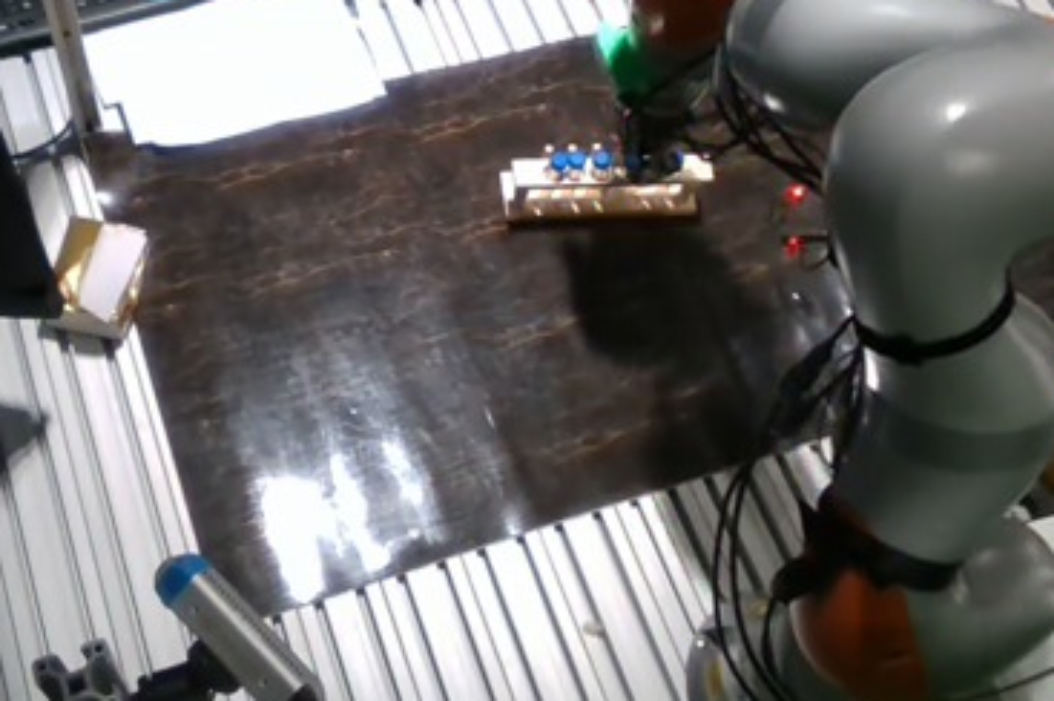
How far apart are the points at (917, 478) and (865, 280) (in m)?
0.162
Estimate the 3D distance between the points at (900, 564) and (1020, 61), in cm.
35.6
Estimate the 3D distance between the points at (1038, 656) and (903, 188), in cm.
42.5
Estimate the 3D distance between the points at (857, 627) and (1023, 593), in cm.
13.9
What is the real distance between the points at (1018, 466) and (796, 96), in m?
0.300
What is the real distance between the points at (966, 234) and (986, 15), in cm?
18.6
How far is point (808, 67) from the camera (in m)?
0.929
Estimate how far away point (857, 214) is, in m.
0.806
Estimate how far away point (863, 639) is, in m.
0.948
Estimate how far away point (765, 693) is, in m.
1.178
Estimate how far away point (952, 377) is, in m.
0.853
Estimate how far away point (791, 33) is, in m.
0.935
